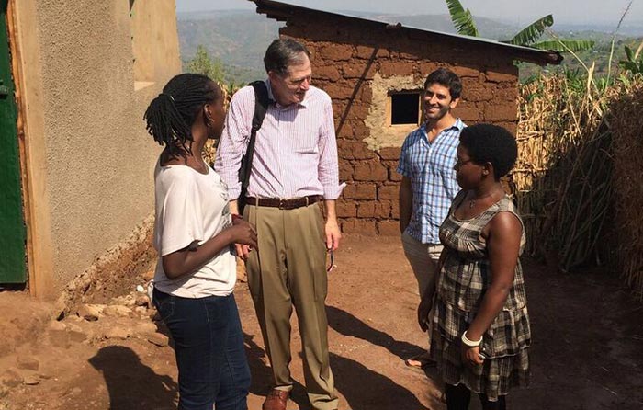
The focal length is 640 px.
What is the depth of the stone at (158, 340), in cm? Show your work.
Endpoints: (148, 335), (170, 345)
Physical span ≈ 17.6 cm
Span in the image = √((170 - 148)² + (345 - 335)²) = 24 px
Distance from the camera = focal length · physical span / span in the image = 640 · 17.6 / 24 = 469.3 cm
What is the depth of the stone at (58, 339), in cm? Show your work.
Endpoints: (49, 338), (69, 338)
Physical span ≈ 13.4 cm
Span in the image = 69 - 49 = 20 px
Distance from the camera = focal length · physical span / span in the image = 640 · 13.4 / 20 = 428.8 cm
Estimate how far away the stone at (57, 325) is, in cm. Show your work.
Endpoints: (49, 324), (67, 326)
Physical span ≈ 11.9 cm
Span in the image = √((67 - 49)² + (326 - 324)²) = 18 px
Distance from the camera = focal length · physical span / span in the image = 640 · 11.9 / 18 = 423.1 cm
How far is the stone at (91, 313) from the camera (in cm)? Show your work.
Endpoints: (78, 307), (101, 317)
Physical span ≈ 17.7 cm
Span in the image = √((101 - 78)² + (317 - 307)²) = 25 px
Distance from the camera = focal length · physical span / span in the image = 640 · 17.7 / 25 = 453.1 cm
